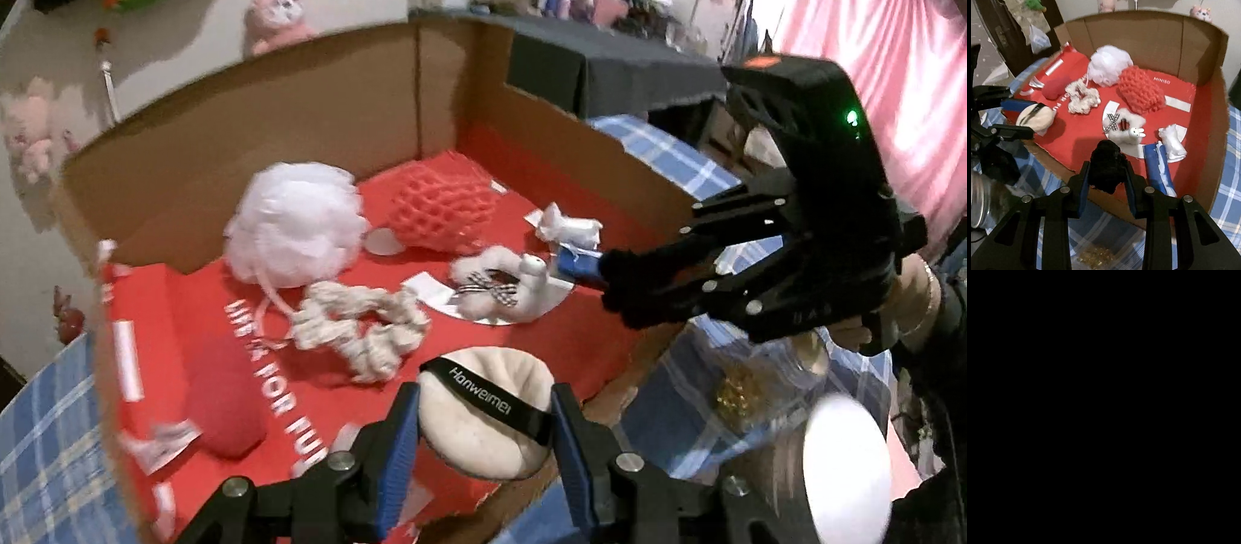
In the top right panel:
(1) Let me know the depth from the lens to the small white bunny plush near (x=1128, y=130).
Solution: 17.3 centimeters.
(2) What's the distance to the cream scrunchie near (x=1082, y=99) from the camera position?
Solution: 21.1 centimeters.
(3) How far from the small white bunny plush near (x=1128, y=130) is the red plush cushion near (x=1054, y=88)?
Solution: 18.4 centimeters.
